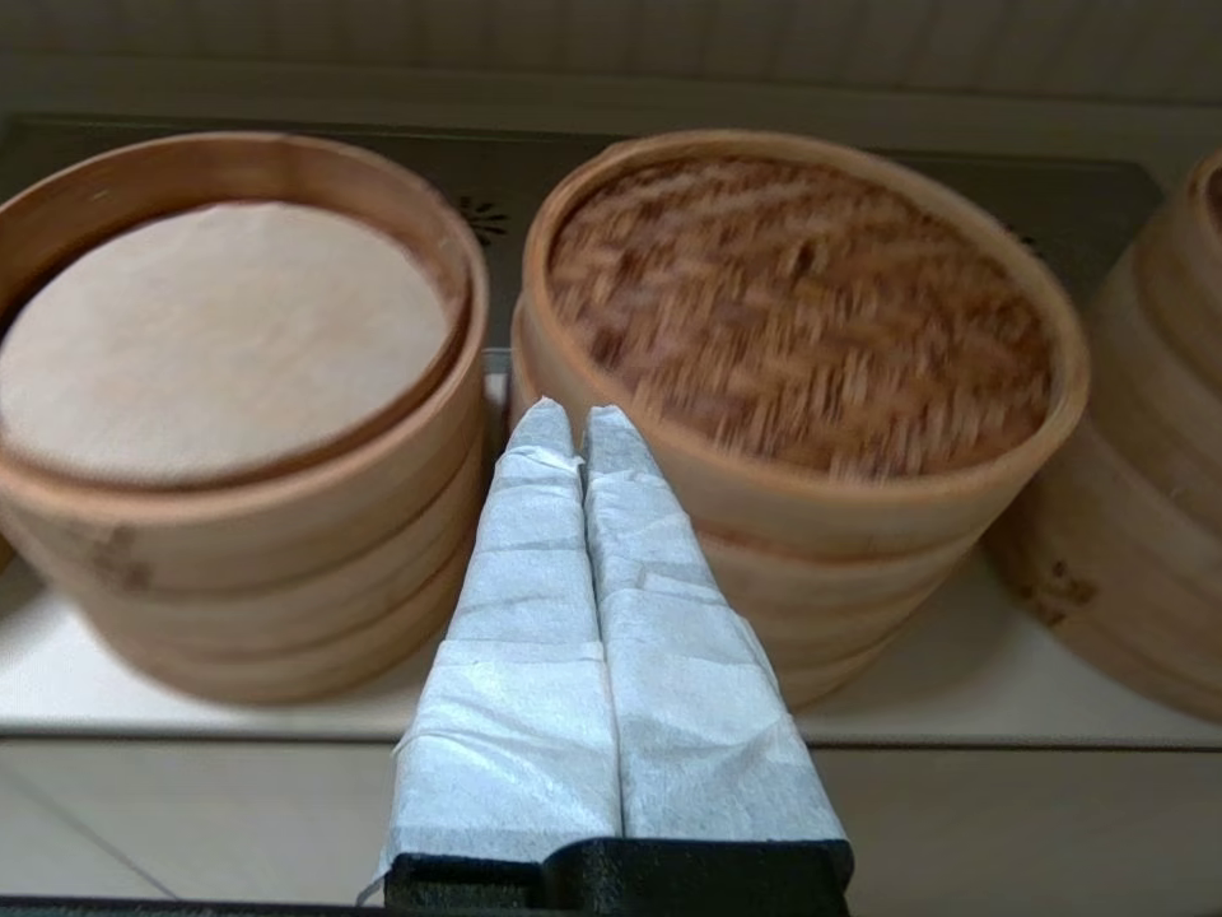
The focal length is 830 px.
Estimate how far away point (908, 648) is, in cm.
52.5
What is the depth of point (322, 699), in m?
0.49
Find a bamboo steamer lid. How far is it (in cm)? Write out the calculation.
Location: (731, 303)
Opposite edges: (592, 162), (1007, 501)
Span in the image = sqrt((1007 - 592)**2 + (501 - 162)**2) = 536 px
Real span ~ 26.5 cm
Distance = focal length * real span / span in the image = 830 * 26.5 / 536 = 41.0 cm
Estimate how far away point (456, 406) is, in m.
0.39
